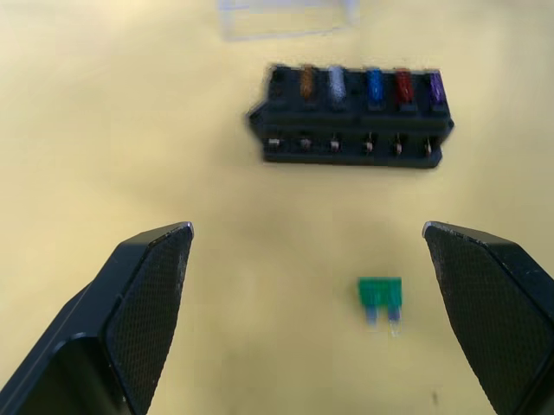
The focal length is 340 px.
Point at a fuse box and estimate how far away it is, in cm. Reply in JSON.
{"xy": [351, 117], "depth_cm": 16.0}
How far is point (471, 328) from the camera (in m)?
0.078
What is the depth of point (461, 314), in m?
0.082
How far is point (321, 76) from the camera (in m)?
0.172
